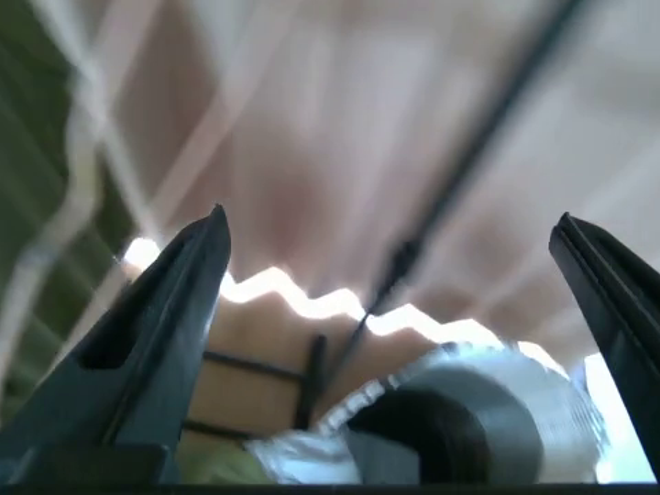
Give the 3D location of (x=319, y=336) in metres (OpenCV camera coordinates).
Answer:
(-0.023, 0.233, 1.173)

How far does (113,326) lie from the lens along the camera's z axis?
0.353 ft

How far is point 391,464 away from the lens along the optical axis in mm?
1008

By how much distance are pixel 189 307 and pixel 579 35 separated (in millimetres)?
480

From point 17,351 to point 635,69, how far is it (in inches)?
43.97

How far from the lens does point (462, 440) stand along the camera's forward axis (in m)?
1.018

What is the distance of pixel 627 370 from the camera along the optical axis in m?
0.106

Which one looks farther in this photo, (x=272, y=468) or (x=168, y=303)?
(x=272, y=468)

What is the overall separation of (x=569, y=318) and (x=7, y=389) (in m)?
1.168

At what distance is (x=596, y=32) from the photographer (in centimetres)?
41.9

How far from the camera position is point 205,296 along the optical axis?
135 millimetres

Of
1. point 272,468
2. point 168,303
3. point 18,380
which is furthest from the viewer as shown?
point 18,380

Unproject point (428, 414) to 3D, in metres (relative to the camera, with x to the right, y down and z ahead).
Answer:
(0.240, 0.405, 1.061)

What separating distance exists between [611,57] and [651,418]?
18.33 inches

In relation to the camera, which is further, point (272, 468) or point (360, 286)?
point (360, 286)

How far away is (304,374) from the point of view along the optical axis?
112.8 cm

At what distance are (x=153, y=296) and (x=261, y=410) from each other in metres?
1.033

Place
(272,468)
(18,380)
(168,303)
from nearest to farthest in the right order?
(168,303) → (272,468) → (18,380)

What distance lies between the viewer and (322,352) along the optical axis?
115.6 centimetres

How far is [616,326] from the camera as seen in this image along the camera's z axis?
0.362 ft

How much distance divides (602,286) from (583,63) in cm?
43.8

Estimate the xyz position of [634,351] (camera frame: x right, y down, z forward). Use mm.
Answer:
(74, 25, 103)
